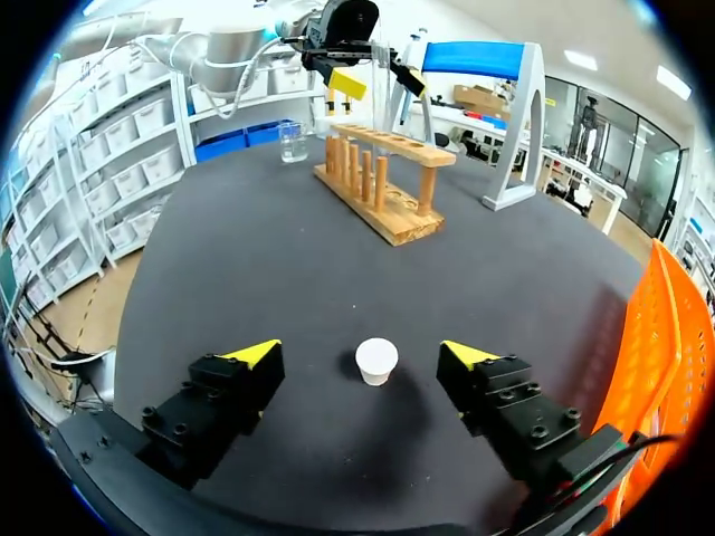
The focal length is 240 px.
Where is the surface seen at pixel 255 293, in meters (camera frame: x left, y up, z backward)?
(0.089, -0.027, -0.180)

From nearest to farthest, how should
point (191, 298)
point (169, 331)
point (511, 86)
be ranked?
point (169, 331) → point (191, 298) → point (511, 86)

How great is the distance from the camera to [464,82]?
8.433 feet

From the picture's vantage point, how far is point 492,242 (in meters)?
0.231

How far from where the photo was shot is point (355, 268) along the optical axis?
0.666 ft

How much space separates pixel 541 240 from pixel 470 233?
0.107 meters

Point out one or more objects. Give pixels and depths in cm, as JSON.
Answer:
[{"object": "small round white stopper", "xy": [377, 360], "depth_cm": 11.1}]

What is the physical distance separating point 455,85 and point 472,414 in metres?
3.697

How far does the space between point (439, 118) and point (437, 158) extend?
2.252m

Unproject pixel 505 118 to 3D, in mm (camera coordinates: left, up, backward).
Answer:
(-1886, 1869, -2268)

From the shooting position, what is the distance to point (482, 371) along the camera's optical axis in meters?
0.068

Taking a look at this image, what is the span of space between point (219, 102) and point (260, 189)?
5.190 ft

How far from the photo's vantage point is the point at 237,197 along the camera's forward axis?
333mm

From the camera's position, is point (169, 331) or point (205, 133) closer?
point (169, 331)

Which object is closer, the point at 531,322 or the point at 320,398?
the point at 320,398

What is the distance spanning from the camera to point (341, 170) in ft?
0.998

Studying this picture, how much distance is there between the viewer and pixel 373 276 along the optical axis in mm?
195

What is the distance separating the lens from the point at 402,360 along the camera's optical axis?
13.7 cm
